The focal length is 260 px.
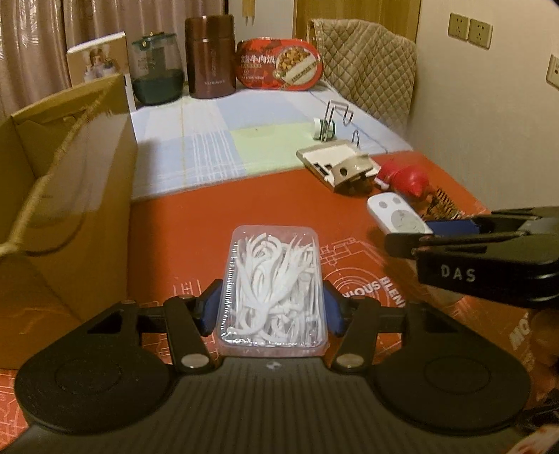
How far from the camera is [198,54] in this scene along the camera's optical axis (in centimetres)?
45.4

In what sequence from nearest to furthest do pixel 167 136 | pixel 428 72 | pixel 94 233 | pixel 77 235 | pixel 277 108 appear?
pixel 77 235 → pixel 94 233 → pixel 167 136 → pixel 277 108 → pixel 428 72

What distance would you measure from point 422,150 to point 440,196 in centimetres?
77.6

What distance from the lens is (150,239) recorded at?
241 mm

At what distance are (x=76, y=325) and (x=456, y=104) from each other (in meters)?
1.025

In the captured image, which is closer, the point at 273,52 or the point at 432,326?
the point at 432,326

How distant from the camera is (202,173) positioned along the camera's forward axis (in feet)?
1.049

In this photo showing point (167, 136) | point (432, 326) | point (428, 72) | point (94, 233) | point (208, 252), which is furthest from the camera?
point (428, 72)

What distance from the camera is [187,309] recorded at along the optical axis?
3.56 inches

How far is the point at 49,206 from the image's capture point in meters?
0.092

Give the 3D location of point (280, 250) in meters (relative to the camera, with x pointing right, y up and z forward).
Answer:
(0.001, -0.014, 0.157)

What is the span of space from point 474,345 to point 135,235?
0.912ft

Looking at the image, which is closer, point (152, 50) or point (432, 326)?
point (432, 326)

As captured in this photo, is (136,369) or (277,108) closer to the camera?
(136,369)

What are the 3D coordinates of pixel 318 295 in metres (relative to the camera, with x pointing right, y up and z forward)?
(0.021, -0.036, 0.136)

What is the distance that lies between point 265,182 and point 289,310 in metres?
0.209

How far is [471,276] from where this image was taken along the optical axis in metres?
0.094

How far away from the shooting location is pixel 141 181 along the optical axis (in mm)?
306

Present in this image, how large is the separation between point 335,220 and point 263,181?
101mm

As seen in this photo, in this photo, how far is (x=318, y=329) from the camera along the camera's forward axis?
12.1cm

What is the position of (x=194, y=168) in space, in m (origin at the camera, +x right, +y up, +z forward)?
(-0.111, 0.076, 0.328)

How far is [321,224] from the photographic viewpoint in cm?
26.7
